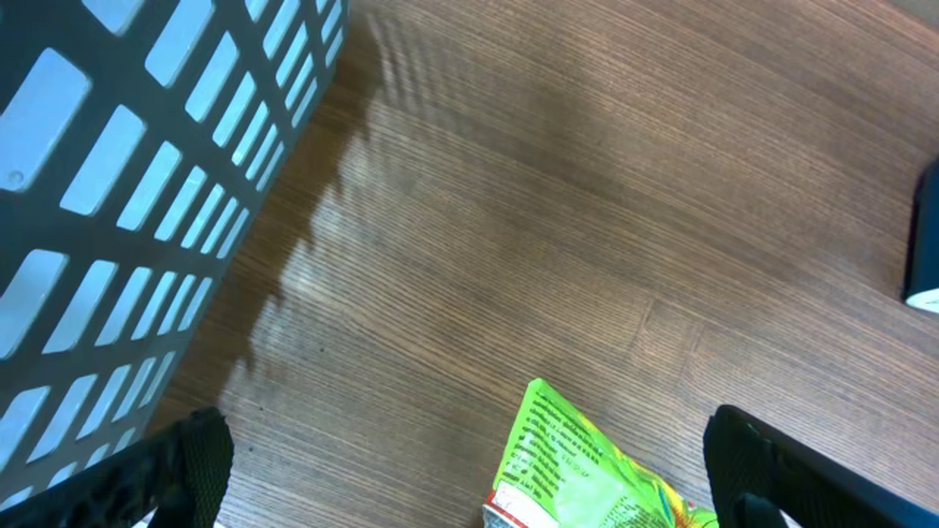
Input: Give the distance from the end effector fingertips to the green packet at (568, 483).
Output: 18.2 cm
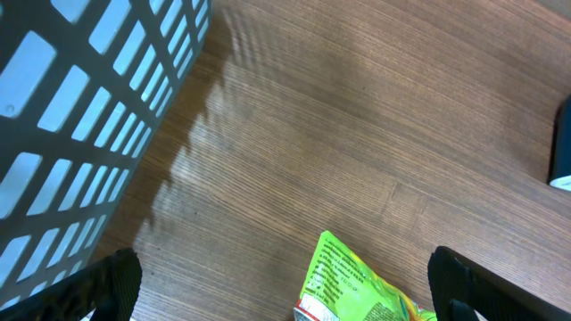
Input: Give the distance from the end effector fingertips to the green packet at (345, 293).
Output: 18.3 cm
